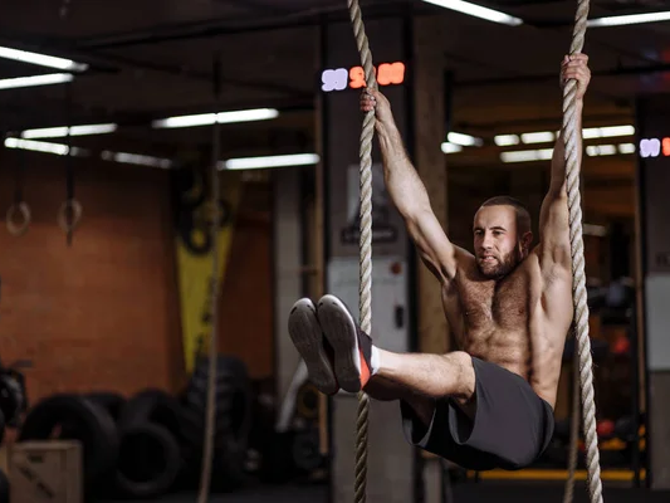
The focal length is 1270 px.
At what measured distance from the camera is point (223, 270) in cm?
1489

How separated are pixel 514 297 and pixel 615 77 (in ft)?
19.3

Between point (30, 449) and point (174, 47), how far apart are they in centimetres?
340

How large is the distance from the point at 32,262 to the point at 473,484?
201 inches

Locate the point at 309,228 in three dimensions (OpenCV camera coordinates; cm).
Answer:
(-27, -25, 1359)

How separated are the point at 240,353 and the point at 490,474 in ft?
13.9

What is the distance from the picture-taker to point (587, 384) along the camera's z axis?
136 inches

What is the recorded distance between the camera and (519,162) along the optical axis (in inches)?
537

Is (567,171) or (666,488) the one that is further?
(666,488)

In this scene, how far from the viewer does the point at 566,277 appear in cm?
377

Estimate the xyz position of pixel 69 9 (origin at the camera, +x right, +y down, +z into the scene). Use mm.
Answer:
(-1595, -1455, 7643)

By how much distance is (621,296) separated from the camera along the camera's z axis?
10.9 meters

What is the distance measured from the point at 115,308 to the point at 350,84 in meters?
7.18

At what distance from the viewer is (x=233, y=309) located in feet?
52.2

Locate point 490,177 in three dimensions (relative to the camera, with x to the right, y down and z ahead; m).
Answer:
(1.74, -0.82, 14.28)

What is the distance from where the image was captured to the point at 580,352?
3443 millimetres

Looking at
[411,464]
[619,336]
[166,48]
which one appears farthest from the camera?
[619,336]

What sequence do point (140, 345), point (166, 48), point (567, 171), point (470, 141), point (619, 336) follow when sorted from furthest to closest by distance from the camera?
point (619, 336)
point (140, 345)
point (470, 141)
point (166, 48)
point (567, 171)

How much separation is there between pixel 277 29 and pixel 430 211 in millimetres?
4348

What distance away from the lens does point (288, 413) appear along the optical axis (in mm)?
12401

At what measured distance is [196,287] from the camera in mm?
14699

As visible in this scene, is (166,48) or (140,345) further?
(140,345)

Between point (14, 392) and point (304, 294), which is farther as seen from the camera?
point (304, 294)
